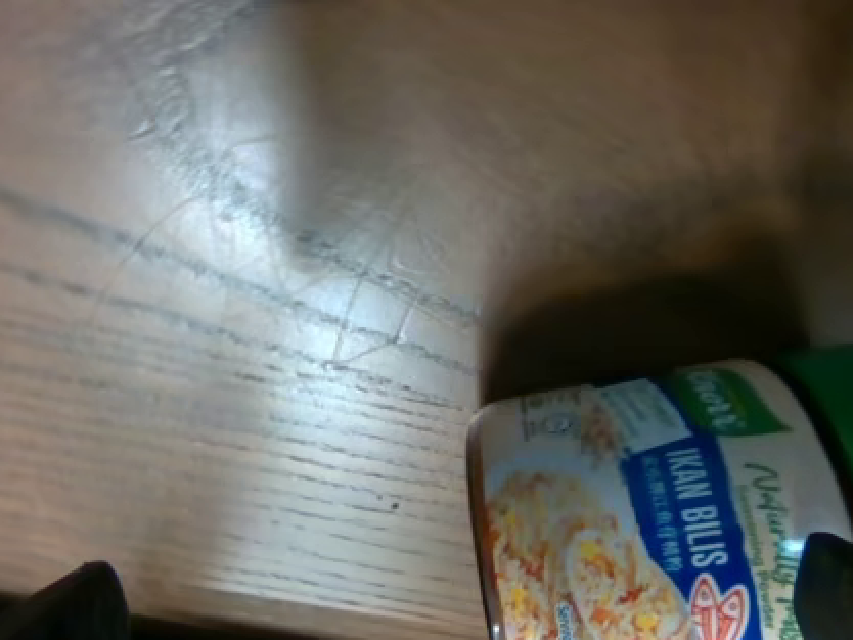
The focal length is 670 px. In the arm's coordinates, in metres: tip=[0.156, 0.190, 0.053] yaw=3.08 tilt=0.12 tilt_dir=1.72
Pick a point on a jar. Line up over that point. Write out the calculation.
Jar: at (657, 483)
Where the gripper would land: (438, 363)
Error right in the image ≈ 0.036 m
Error up in the image ≈ 0.004 m
Image right, in the arm's axes = (cos(yaw), sin(yaw)) = (cos(3.08), sin(3.08)) = (-0.998, 0.062)
Image up, in the arm's axes = (-sin(yaw), cos(yaw)) = (-0.062, -0.998)
Move = error right × image right + error up × image up = 0.036 × (-0.998, 0.062) + 0.004 × (-0.062, -0.998) = (-0.036, -0.002) m
New position = tip + move = (0.156, 0.190) + (-0.036, -0.002) = (0.120, 0.188) m
Length of the move = √((-0.036)² + (-0.002)²) = 0.036 m
Already lined up (within 0.02 m)? 0.036 ≥ 0.02, so no
